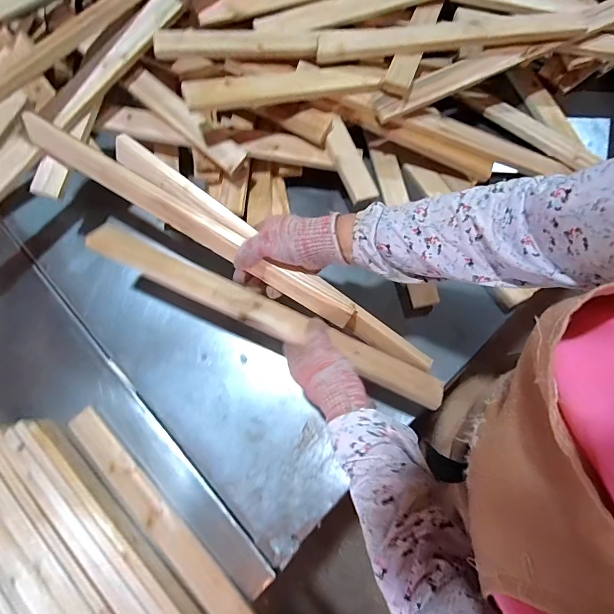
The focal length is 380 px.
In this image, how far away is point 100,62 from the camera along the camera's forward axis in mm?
544

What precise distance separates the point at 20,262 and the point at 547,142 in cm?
90.6

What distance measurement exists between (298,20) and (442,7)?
0.778ft

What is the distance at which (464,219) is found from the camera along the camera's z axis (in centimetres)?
36.0

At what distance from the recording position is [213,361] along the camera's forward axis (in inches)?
23.19

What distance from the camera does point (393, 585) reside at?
333mm

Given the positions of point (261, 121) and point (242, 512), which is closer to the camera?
point (242, 512)

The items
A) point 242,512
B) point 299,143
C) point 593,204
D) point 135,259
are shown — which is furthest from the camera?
point 299,143

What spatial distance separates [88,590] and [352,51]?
0.816 m

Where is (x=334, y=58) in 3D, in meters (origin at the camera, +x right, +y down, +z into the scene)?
(0.040, -0.368, 0.558)

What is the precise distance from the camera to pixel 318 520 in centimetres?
54.1

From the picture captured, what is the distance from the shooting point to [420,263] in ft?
1.311

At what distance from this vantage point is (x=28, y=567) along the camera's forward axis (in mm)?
486

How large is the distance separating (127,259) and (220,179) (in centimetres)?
21.6

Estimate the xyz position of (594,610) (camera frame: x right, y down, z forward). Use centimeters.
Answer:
(12.8, 13.5, 16.7)

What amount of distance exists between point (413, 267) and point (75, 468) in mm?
525

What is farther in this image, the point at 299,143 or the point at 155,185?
the point at 299,143

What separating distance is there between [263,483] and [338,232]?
0.374 metres

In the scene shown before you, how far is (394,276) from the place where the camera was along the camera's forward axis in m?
0.427

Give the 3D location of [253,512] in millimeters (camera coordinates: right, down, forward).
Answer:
(-76, 290, 532)

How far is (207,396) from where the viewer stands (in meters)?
0.578

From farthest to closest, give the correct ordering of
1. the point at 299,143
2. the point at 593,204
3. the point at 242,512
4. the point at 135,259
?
the point at 299,143, the point at 242,512, the point at 135,259, the point at 593,204

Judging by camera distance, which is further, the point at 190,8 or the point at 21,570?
the point at 190,8
